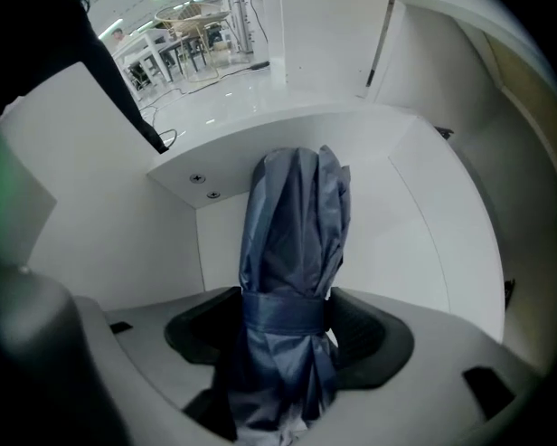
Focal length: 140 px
The spot at pixel (323, 227) sits 2.9 in from the camera.
The spot at pixel (258, 118) sits 3.1 in from the camera.
The spot at pixel (271, 308) sits 2.7 in from the camera.
The spot at pixel (222, 139) sits 3.2 in from the camera.
